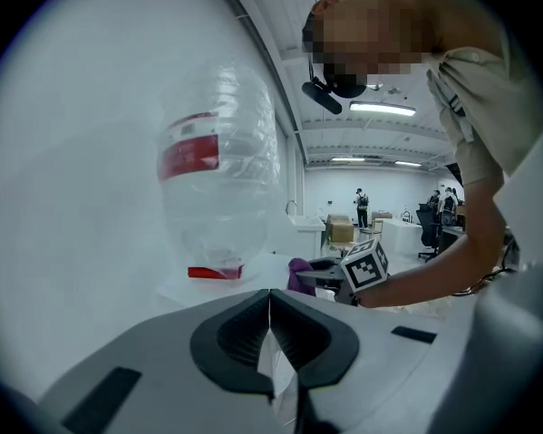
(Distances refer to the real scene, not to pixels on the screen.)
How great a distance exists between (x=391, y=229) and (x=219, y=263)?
343.3 centimetres

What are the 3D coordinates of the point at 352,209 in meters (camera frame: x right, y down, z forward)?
(2.629, -0.247, 4.121)

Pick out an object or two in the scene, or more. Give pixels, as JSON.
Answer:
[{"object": "white water dispenser", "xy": [218, 201]}]

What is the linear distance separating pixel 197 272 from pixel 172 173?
0.611 feet

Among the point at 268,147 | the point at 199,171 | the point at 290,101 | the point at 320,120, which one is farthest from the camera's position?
the point at 320,120

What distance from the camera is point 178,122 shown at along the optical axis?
182mm

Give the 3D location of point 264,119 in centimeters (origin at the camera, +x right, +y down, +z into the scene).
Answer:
(-1.3, -19.8, 24.3)

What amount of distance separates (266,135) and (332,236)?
10.813 feet

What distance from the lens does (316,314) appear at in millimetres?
65

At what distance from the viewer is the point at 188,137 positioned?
182mm

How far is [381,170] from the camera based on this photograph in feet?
12.762

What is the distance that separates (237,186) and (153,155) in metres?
0.280

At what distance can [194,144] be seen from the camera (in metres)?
0.184

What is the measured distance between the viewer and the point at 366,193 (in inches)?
158.64

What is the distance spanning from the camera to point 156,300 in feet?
0.767

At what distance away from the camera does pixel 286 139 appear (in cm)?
284.6

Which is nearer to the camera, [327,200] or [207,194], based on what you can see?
[207,194]

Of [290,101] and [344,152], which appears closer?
[290,101]
